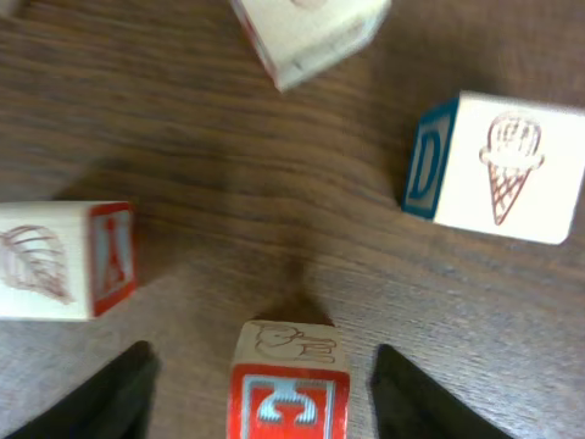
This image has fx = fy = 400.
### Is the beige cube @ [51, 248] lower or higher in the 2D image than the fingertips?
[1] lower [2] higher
2

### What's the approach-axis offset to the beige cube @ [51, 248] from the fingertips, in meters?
0.014 meters

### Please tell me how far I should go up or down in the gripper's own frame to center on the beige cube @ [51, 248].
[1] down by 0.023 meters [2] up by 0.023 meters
2

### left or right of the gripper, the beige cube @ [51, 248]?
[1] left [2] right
1

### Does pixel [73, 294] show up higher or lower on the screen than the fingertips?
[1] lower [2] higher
2

